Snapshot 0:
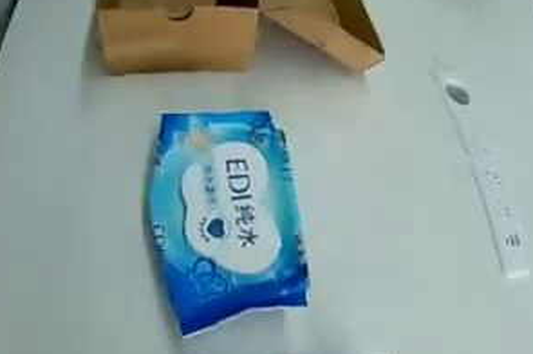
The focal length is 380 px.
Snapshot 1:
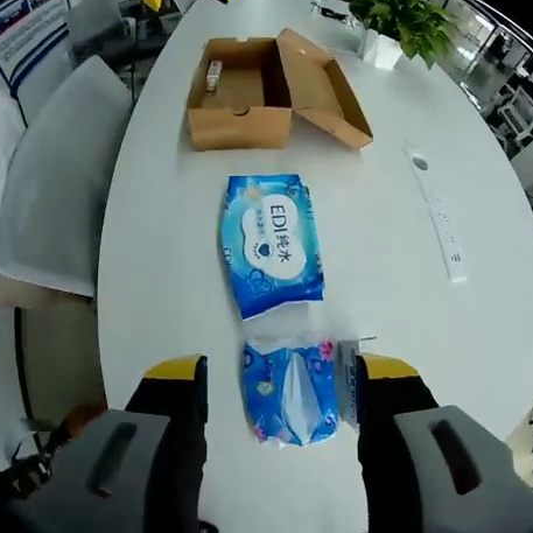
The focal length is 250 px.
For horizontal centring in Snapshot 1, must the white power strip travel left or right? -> left
